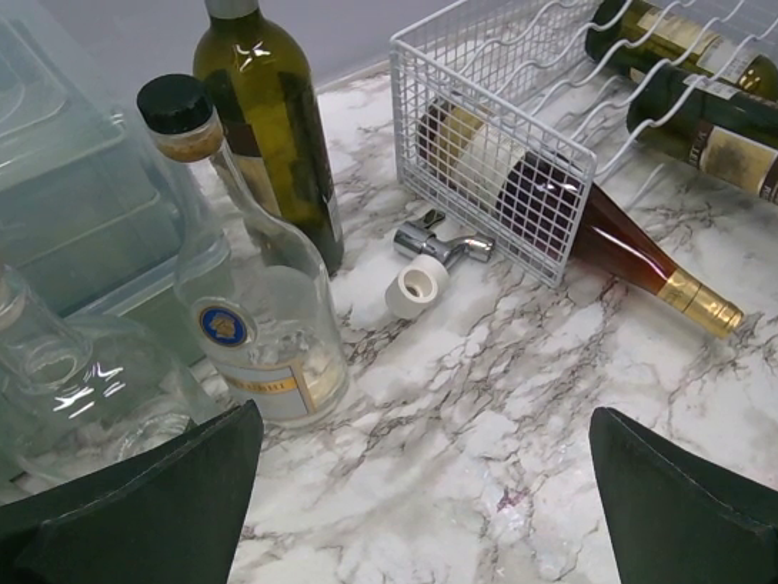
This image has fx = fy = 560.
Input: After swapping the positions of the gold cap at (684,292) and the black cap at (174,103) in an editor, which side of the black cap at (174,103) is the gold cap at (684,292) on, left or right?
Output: left
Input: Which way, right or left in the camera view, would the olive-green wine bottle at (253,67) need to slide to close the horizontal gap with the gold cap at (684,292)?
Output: right
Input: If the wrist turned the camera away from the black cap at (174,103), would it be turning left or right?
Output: right
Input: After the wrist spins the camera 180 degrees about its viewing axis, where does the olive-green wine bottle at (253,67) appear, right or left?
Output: right
